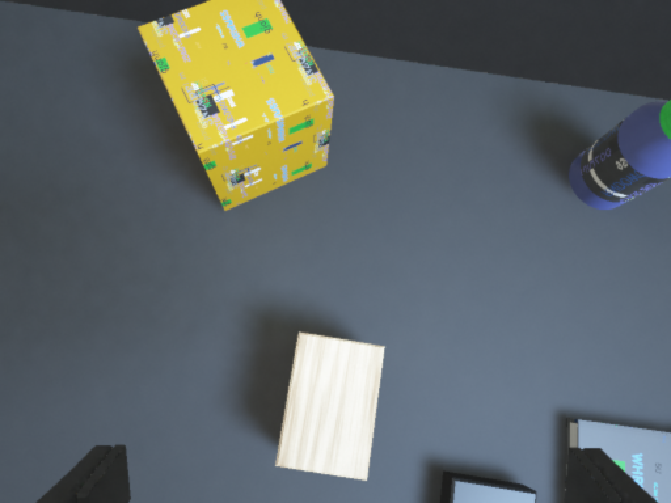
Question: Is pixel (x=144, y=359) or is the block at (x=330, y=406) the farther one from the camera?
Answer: pixel (x=144, y=359)

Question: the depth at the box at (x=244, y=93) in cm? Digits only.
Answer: 25.0

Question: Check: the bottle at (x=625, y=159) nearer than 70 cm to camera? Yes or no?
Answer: Yes

